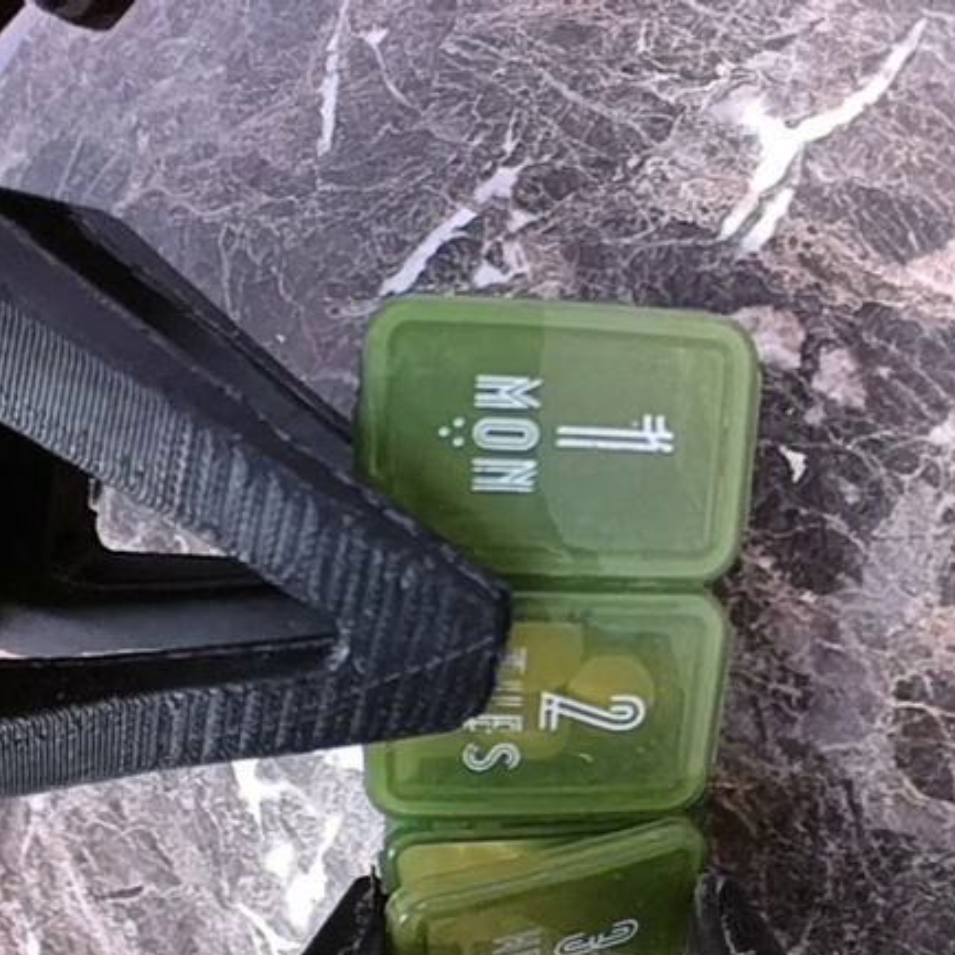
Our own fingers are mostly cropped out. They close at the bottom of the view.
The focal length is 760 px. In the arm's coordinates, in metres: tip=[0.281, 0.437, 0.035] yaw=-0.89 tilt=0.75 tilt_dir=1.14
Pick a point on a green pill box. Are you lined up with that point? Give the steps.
Green pill box: pixel (565, 440)
Spot straight below the gripper: (544, 915)
Gap right in the image ≈ 0.013 m
Gap up in the image ≈ 0.056 m
Image right, in the arm's axes = (cos(yaw), sin(yaw)) = (cos(-0.89), sin(-0.89)) = (0.629, -0.777)
Image up, in the arm's axes = (-sin(yaw), cos(yaw)) = (0.777, 0.629)
Move = gap right × image right + gap up × image up = 0.013 × (0.629, -0.777) + 0.056 × (0.777, 0.629) = (0.052, 0.025) m
New position = tip + move = (0.281, 0.437) + (0.052, 0.025) = (0.333, 0.462) m
Distance to move = √(0.052² + 0.025²) = 0.058 m
Lined up (within 0.02 m)? 0.058 ≥ 0.02, so no
